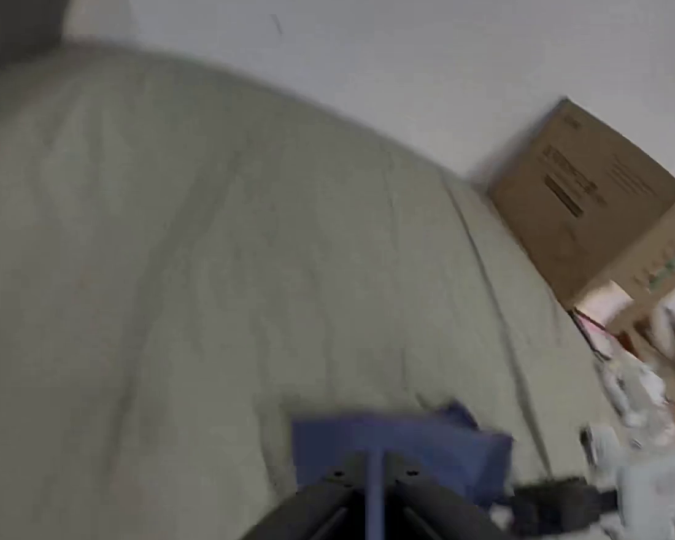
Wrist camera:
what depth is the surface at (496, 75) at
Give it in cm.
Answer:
93.5 centimeters
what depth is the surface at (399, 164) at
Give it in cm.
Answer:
83.0 centimeters
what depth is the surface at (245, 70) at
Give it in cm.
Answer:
80.9 centimeters
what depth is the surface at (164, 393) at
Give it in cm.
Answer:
21.0 centimeters
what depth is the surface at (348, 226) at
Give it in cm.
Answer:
48.1 centimeters
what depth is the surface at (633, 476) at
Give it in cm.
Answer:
16.6 centimeters
